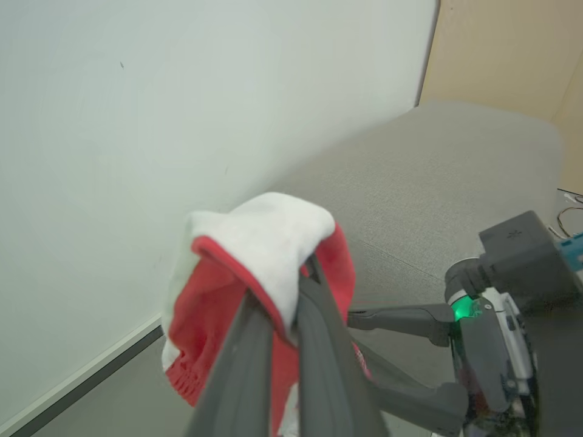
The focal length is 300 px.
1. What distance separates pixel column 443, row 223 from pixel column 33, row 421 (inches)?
Roughly 34.2 in.
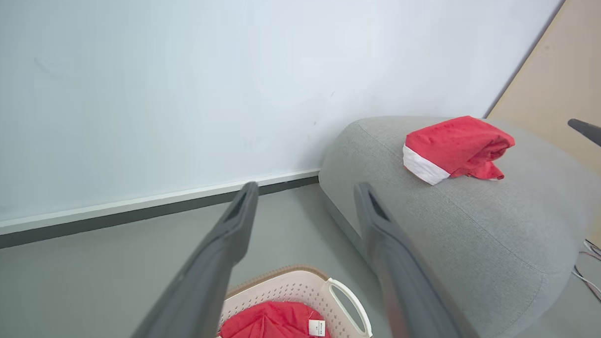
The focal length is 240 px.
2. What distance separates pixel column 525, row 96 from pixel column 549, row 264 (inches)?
Roughly 45.5 in.
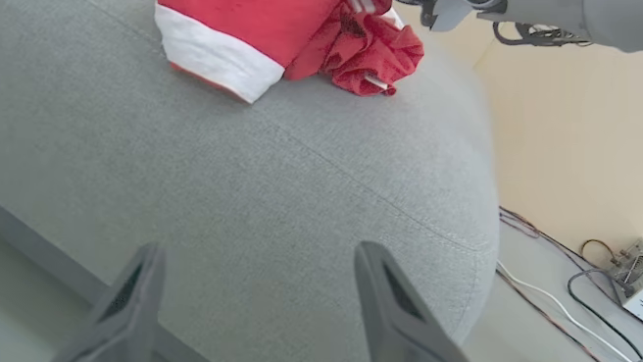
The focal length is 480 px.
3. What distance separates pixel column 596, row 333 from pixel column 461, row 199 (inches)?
Roughly 40.2 in.
